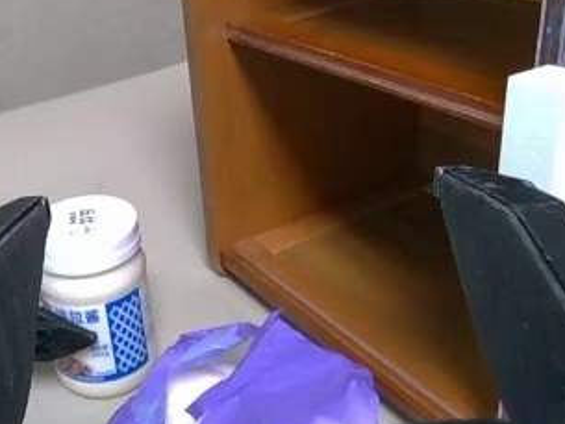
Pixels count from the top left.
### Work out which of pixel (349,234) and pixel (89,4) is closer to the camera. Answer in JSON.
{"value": "pixel (349,234)"}

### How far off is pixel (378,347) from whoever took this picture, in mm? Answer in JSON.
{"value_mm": 355}

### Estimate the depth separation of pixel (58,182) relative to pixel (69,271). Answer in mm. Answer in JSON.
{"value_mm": 206}

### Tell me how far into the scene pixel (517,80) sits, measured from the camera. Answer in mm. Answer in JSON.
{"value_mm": 228}

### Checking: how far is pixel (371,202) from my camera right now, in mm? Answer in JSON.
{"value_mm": 494}

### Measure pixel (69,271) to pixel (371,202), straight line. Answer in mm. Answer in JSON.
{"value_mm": 226}

